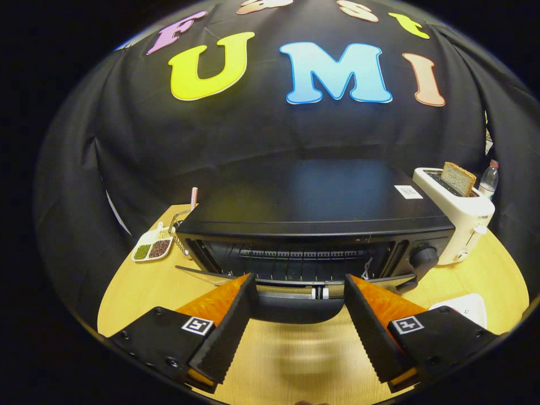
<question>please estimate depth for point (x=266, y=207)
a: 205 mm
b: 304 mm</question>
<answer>a</answer>
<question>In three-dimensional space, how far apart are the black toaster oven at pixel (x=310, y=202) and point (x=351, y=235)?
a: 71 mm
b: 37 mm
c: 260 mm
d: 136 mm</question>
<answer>a</answer>
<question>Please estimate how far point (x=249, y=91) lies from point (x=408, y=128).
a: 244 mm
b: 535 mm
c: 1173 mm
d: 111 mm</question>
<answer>b</answer>
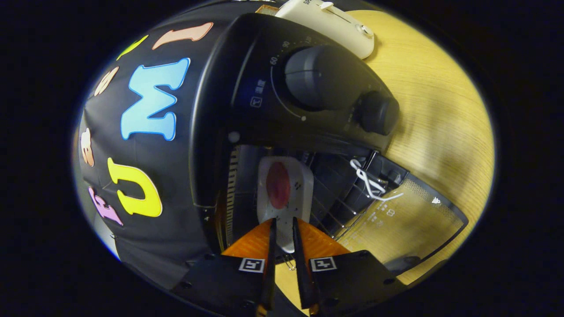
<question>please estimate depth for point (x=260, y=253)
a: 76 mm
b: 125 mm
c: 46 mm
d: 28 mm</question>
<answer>a</answer>
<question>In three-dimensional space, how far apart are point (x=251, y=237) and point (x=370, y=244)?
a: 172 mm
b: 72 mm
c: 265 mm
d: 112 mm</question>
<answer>a</answer>
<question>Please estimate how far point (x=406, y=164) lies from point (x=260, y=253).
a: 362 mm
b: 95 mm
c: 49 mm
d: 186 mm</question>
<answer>d</answer>
